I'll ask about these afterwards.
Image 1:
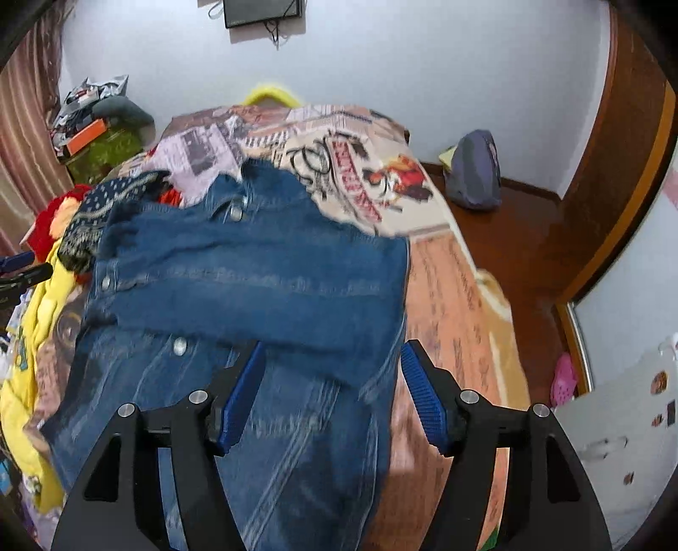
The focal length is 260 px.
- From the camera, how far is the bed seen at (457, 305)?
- approx. 29.6 centimetres
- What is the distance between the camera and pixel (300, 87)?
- approx. 114.7 centimetres
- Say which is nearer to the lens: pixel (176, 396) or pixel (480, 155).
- pixel (176, 396)
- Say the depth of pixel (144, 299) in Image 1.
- approx. 28.5 centimetres
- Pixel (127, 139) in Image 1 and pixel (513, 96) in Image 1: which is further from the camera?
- pixel (127, 139) in Image 1
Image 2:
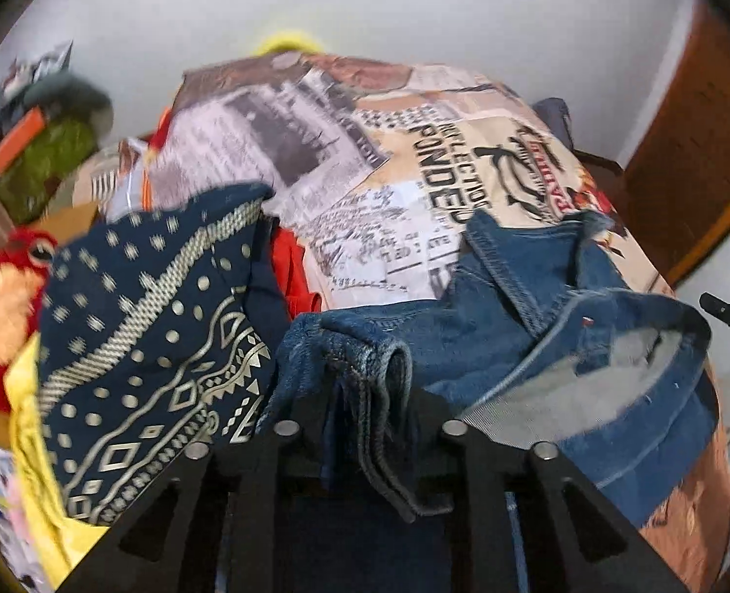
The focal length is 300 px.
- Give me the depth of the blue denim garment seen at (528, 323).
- approx. 18.4 centimetres
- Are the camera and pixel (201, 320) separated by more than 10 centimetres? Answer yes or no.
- yes
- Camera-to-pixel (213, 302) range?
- approx. 15.8 centimetres
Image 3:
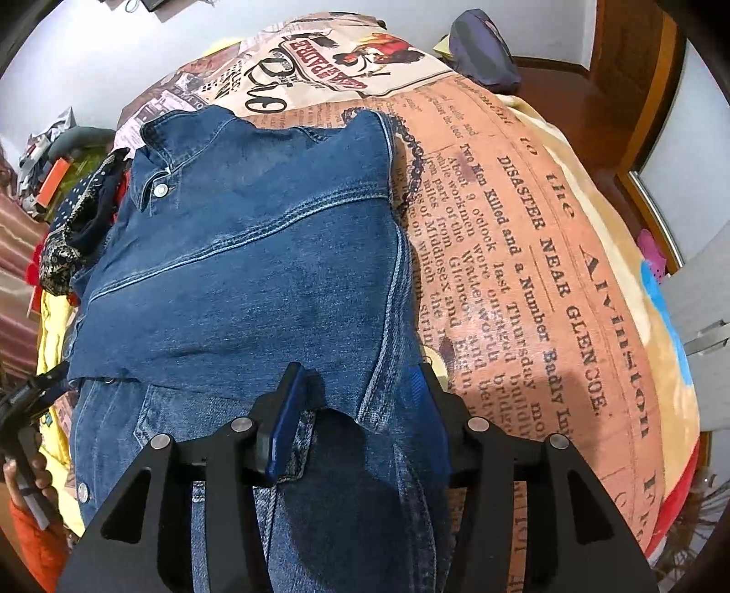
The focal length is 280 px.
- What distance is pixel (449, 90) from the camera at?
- approx. 23.1 centimetres
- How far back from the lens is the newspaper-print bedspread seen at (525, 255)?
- approx. 14.4 centimetres
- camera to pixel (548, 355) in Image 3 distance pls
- approx. 12.1 centimetres
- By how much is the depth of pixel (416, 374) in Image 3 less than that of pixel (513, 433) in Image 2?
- 3.8 centimetres
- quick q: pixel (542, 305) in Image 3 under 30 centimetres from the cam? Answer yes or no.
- yes
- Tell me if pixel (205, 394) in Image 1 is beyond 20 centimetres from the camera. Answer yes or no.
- no
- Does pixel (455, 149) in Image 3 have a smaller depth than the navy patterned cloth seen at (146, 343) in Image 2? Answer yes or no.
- no
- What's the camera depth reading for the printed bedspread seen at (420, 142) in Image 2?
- approx. 37.1 centimetres
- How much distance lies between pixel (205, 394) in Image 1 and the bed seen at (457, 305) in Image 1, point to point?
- approx. 29.9 centimetres
